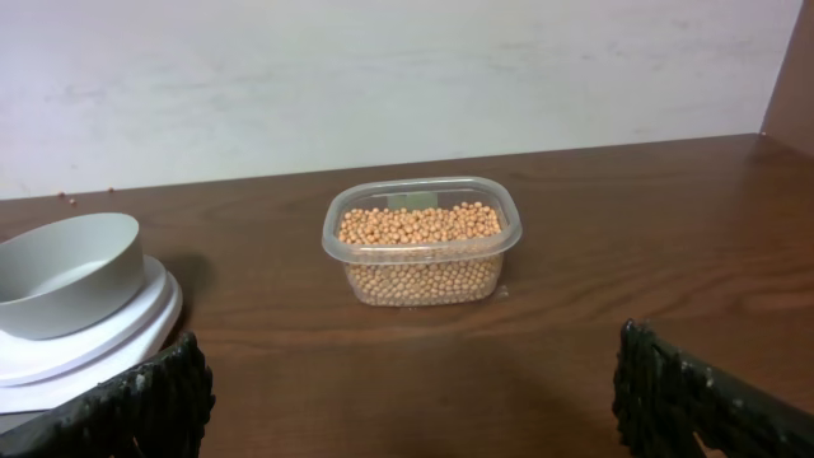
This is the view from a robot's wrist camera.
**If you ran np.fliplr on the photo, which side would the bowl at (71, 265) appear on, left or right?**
Right.

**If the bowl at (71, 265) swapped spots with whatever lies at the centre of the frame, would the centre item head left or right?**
Left.

